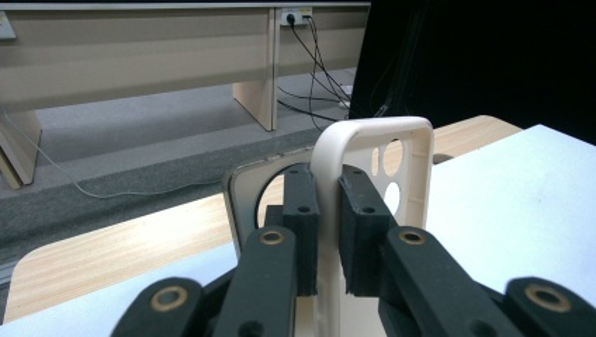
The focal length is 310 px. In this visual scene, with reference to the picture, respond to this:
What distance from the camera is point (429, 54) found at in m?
1.34

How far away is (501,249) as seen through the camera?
31.8 cm

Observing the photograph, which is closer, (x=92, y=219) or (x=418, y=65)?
(x=92, y=219)

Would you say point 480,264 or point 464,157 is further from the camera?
point 464,157

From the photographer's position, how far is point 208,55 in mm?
1448

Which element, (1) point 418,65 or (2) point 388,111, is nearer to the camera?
(1) point 418,65

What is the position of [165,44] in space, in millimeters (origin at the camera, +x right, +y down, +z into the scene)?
(-580, -547, 1330)

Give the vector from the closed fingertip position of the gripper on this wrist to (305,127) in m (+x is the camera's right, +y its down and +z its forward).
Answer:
(0.042, -0.270, 1.812)

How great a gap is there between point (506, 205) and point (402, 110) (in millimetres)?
1199

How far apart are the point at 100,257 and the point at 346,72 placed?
213.6 cm

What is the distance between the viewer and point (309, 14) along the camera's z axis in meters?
1.50

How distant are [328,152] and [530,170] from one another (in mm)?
475

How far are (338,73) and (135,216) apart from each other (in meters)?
1.62

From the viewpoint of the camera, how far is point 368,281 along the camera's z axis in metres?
0.08

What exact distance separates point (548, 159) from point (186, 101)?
2.08 meters

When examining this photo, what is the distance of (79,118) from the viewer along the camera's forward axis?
1.86m

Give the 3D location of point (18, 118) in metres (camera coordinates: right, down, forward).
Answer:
(-1.321, -0.238, 1.436)

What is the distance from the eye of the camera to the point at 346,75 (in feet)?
7.19

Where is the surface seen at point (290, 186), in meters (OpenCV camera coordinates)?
(-0.002, 0.005, 0.093)

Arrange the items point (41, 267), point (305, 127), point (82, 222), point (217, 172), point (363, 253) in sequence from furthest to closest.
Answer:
1. point (305, 127)
2. point (217, 172)
3. point (82, 222)
4. point (41, 267)
5. point (363, 253)

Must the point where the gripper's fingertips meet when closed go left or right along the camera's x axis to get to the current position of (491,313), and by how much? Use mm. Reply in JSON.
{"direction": "right", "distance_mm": 22}

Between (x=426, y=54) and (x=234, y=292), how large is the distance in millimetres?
1514

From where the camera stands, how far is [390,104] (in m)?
1.53

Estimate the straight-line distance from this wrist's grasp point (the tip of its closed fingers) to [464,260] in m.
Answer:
0.26

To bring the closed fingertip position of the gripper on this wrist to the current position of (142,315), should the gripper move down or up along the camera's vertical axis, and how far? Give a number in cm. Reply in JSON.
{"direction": "down", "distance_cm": 1.8}

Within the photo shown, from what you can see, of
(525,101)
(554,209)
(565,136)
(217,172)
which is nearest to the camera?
(554,209)

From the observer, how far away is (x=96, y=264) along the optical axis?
300 millimetres
